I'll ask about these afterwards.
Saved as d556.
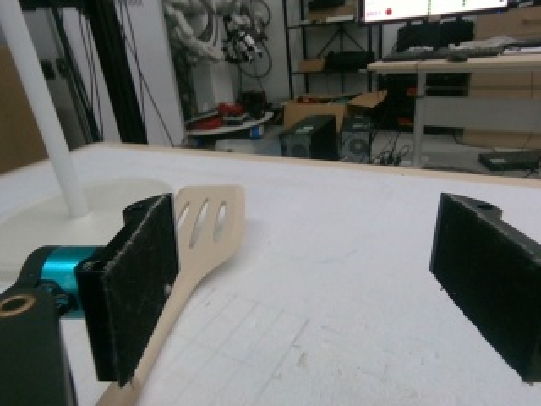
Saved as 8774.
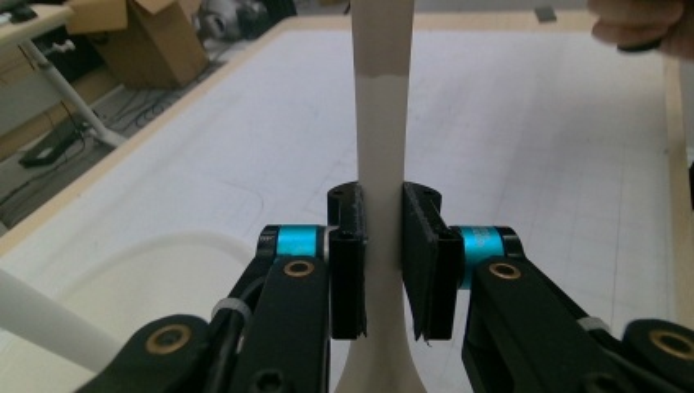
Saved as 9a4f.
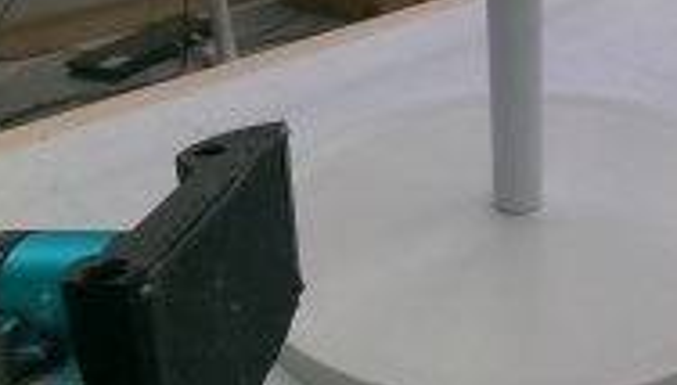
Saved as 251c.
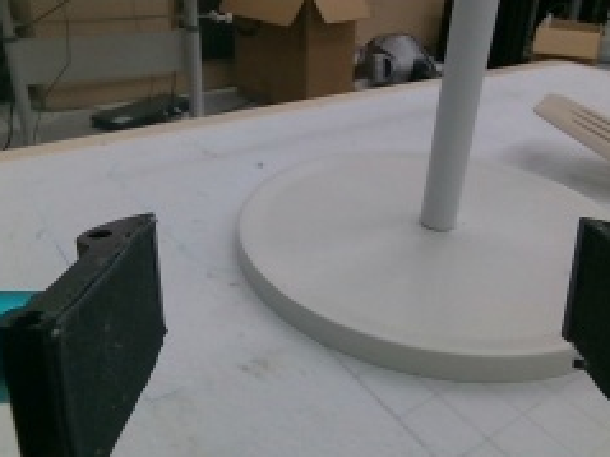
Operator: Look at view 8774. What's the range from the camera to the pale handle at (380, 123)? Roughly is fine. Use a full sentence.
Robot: The estimated depth of the pale handle at (380, 123) from the camera is 88 mm.
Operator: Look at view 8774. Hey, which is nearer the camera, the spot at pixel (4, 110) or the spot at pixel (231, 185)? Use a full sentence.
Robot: Between the spot at pixel (4, 110) and the spot at pixel (231, 185), the lens is nearest to the spot at pixel (231, 185).
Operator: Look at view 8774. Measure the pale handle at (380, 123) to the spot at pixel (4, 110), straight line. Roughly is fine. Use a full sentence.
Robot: As the crow flies, the pale handle at (380, 123) to the spot at pixel (4, 110) is 2028 mm.
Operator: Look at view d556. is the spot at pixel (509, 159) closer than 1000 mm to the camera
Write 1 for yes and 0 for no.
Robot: 0
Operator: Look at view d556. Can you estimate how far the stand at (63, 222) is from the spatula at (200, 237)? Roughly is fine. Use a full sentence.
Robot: The real-world distance between the spatula at (200, 237) and the stand at (63, 222) is approximately 185 mm.
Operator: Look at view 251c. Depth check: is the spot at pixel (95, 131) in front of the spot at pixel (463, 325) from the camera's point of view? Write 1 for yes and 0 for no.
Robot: 0
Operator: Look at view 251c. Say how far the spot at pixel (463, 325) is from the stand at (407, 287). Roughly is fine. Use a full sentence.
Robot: Measured point to point, the spot at pixel (463, 325) and the stand at (407, 287) are 32 mm apart.
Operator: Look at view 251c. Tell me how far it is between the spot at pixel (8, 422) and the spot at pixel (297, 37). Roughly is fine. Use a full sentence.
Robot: The distance of the spot at pixel (8, 422) from the spot at pixel (297, 37) is about 2263 mm.
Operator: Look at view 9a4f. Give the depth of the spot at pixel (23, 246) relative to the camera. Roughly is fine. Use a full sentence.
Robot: The scene depth at the spot at pixel (23, 246) is 88 mm.
